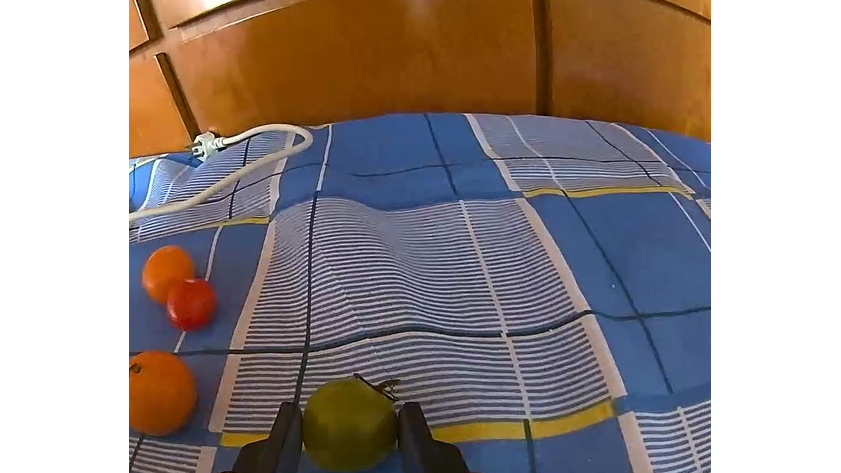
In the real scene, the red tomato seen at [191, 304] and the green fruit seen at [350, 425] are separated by 11.7 cm, point to point.
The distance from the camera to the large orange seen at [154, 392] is 10.8 cm.
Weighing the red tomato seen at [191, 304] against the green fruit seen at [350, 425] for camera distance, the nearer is the green fruit.
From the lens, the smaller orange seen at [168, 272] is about 17.4 cm away.
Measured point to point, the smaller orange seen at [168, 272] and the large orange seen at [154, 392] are 8.8 cm apart.
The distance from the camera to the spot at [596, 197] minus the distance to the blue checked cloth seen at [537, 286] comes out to 6.3 cm.
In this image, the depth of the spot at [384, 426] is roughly 10.4 cm.
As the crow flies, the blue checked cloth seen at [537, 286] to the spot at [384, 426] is 10.6 cm.
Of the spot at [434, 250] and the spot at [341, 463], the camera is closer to the spot at [341, 463].
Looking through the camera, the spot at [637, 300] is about 16.6 cm away.
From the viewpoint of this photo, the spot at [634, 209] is 22.6 cm away.
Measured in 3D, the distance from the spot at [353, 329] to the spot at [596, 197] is 19.0 cm.
